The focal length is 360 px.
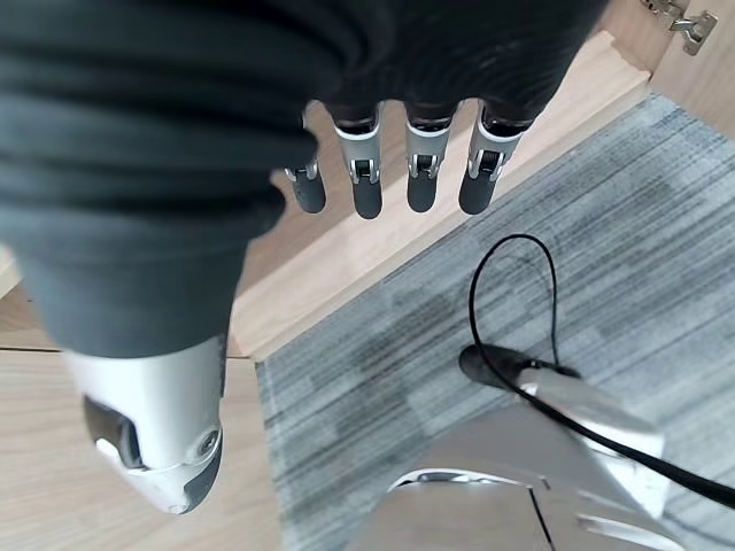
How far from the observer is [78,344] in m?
0.047

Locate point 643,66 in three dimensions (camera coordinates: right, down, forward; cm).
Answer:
(43.9, -33.9, 53.2)

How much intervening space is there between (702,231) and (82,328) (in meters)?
0.759

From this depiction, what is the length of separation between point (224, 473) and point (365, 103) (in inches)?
22.70

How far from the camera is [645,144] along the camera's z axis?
0.581 metres

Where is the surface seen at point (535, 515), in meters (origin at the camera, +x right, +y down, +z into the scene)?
(0.093, 0.111, 0.180)

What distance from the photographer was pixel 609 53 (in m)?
0.558

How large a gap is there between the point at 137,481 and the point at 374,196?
0.478 feet

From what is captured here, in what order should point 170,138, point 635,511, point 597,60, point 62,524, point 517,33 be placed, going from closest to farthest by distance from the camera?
point 170,138 < point 517,33 < point 635,511 < point 62,524 < point 597,60

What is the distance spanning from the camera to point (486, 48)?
0.068 metres

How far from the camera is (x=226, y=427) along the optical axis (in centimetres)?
56.9

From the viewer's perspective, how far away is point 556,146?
58.9 cm

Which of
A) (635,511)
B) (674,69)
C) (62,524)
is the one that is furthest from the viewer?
(674,69)

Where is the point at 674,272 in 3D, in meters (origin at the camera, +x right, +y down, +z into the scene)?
(0.492, -0.031, 0.544)

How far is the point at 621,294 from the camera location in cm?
56.3

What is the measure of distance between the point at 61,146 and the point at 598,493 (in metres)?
0.275

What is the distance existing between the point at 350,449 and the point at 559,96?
0.692 metres

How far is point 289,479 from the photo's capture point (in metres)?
0.689

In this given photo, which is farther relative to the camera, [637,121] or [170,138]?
[637,121]

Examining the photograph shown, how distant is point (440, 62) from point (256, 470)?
658mm

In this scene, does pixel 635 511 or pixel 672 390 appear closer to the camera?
pixel 635 511

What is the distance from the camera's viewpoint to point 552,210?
0.614 meters
